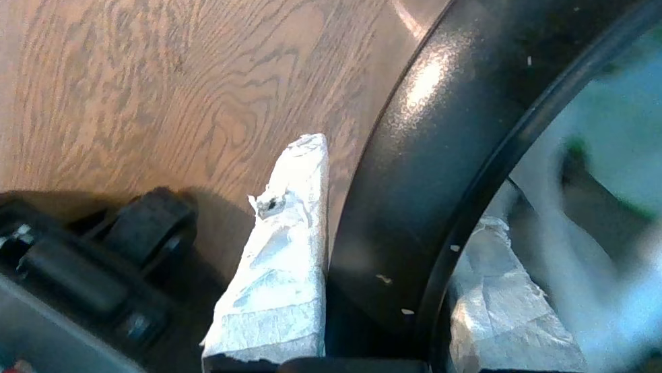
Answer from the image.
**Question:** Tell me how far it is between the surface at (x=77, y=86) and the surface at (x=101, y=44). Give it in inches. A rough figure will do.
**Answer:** 3 inches

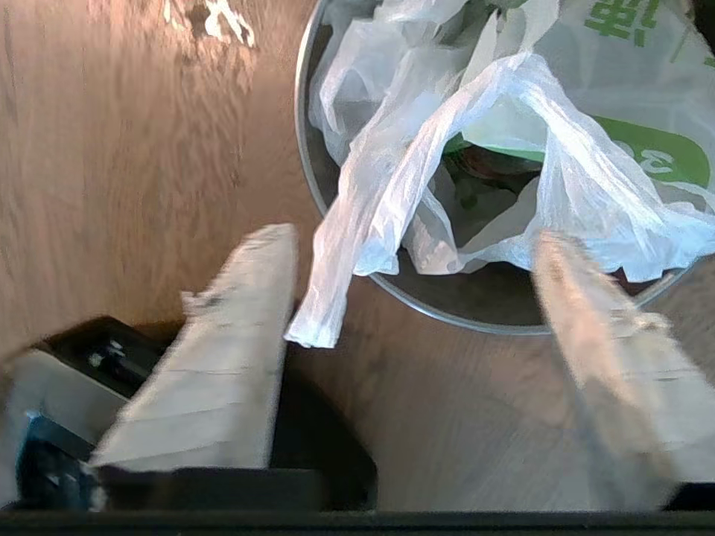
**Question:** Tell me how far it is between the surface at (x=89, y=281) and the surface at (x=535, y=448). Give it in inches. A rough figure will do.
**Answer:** 29 inches

